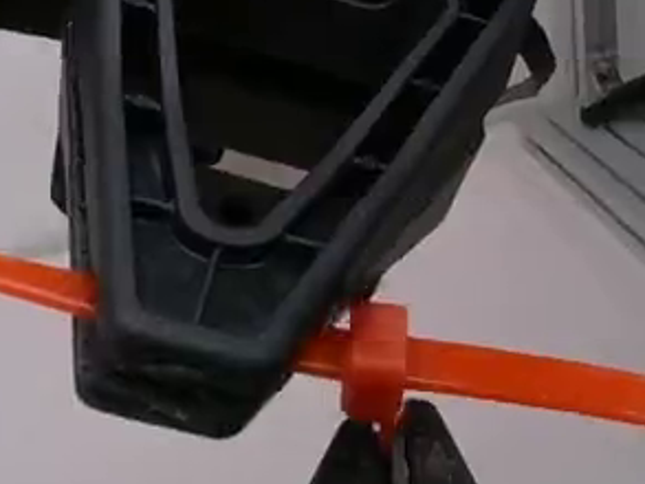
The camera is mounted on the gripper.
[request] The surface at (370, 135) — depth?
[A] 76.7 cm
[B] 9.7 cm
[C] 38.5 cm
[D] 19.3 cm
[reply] [B]
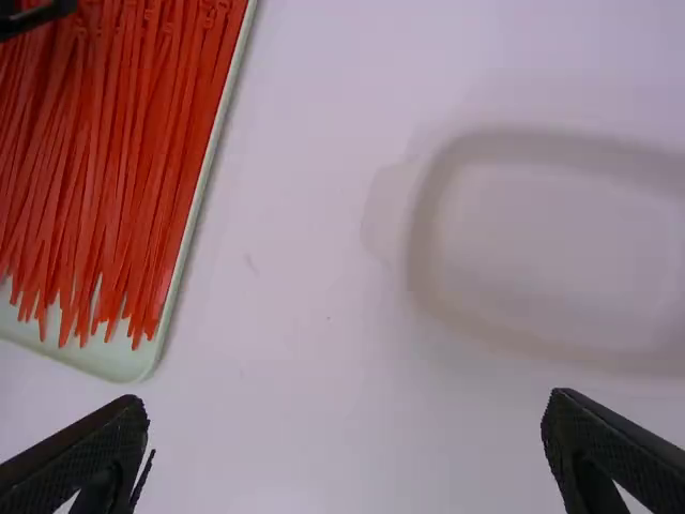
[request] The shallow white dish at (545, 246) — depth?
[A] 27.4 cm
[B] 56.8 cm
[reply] [A]
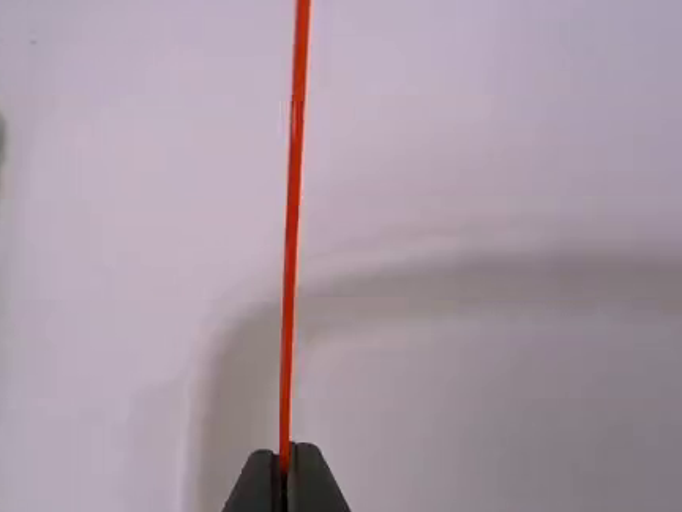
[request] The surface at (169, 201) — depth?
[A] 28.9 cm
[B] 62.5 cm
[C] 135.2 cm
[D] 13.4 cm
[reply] [A]
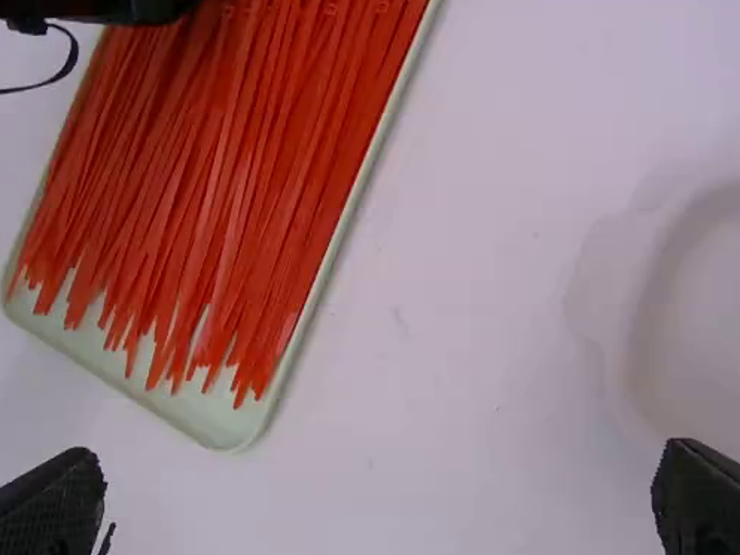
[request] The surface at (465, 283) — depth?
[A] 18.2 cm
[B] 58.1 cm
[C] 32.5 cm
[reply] [C]
